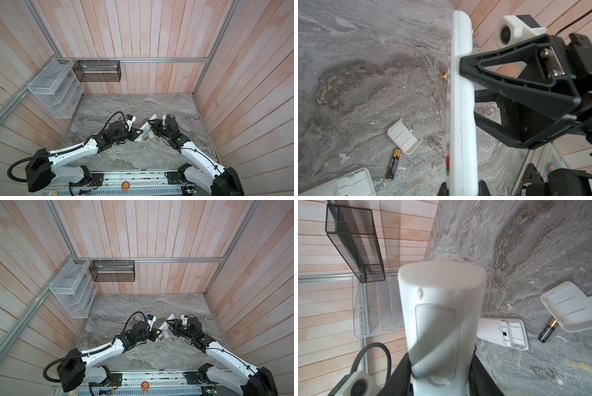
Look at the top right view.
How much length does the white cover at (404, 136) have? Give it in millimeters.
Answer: 56 millimetres
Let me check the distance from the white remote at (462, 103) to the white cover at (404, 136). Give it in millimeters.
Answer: 213 millimetres
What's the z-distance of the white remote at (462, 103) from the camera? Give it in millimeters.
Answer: 102 millimetres
